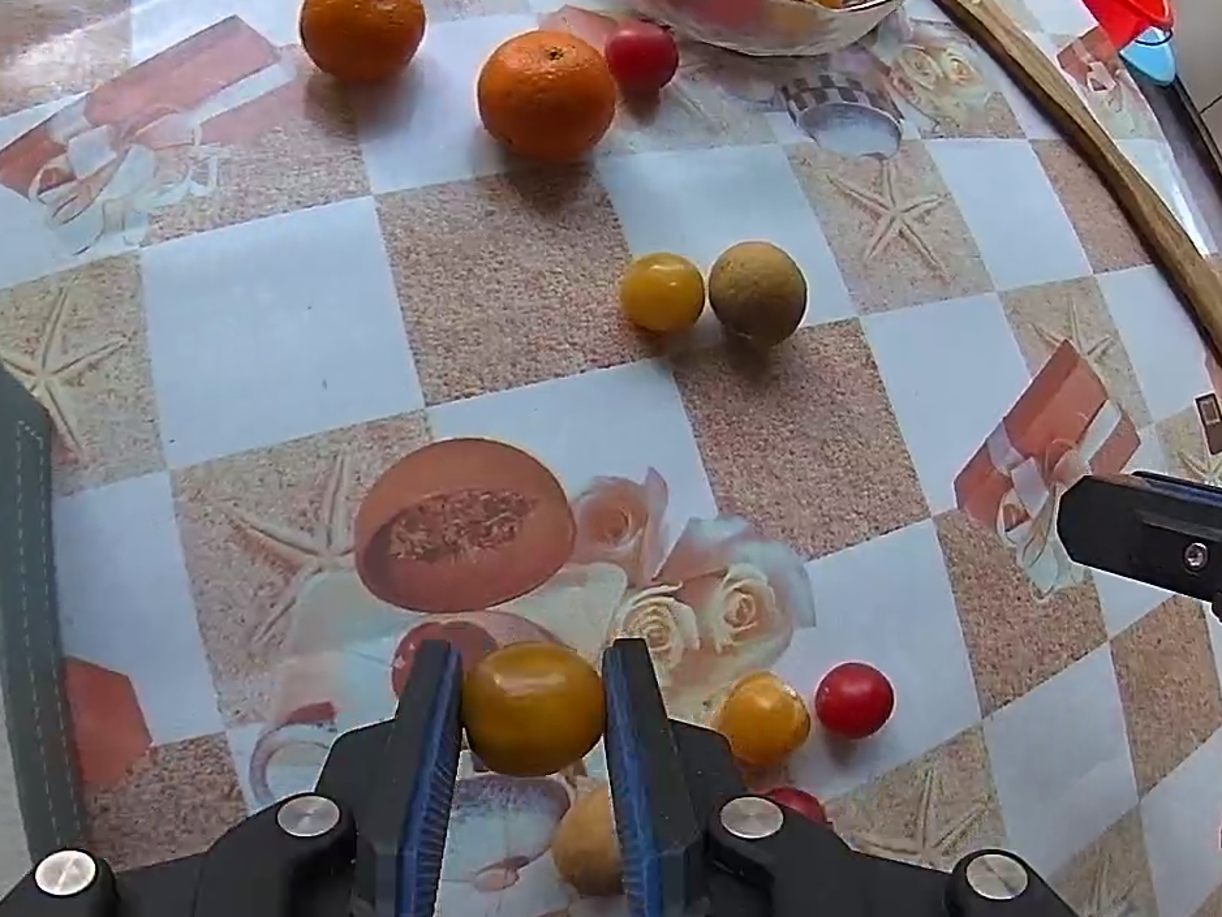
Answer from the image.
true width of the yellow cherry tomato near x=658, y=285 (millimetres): 22
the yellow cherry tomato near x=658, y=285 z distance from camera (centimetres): 20
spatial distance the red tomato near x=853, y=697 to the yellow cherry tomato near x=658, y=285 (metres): 0.11
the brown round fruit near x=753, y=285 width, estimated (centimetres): 3
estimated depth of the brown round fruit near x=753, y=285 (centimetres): 20
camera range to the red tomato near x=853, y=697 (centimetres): 18
